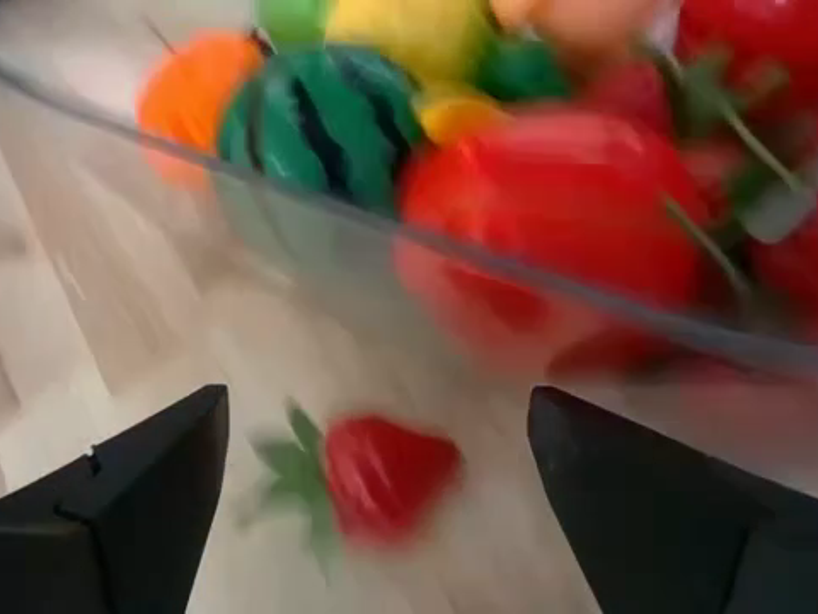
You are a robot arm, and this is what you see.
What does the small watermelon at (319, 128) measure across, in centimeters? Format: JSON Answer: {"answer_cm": 4.5}
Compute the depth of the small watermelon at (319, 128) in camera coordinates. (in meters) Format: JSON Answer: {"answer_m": 0.126}
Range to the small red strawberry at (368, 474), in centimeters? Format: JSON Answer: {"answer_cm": 12.5}
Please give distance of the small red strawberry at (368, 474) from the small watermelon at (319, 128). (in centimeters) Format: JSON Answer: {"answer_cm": 8.0}
